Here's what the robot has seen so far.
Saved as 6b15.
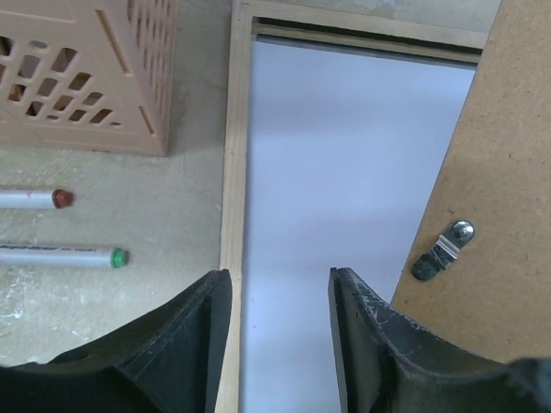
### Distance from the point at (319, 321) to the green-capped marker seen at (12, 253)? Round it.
About 20 centimetres.

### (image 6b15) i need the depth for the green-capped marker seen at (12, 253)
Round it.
About 25 centimetres.

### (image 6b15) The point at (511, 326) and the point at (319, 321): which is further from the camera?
The point at (319, 321).

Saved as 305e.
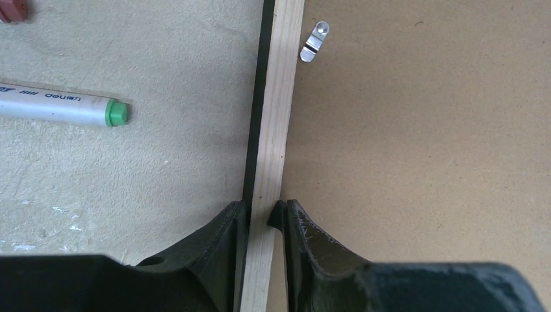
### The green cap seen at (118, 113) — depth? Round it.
About 12 centimetres.

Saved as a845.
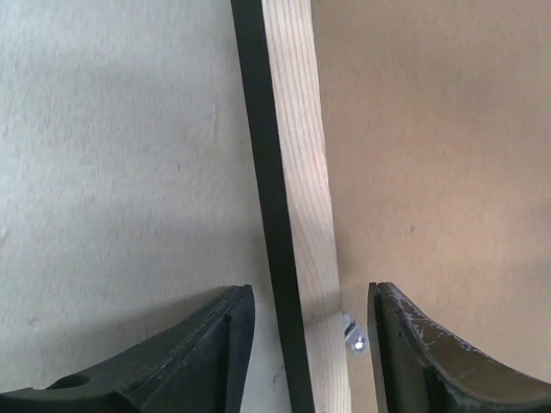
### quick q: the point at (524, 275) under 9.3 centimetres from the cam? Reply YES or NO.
NO.

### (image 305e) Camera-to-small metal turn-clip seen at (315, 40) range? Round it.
About 16 centimetres.

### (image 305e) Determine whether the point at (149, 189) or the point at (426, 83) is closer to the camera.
The point at (149, 189).

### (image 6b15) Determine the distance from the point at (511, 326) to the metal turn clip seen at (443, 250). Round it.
About 3 centimetres.

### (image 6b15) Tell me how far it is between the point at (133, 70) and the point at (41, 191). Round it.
About 14 centimetres.

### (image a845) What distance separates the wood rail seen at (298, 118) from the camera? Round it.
About 15 centimetres.

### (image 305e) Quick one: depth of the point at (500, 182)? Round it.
About 24 centimetres.

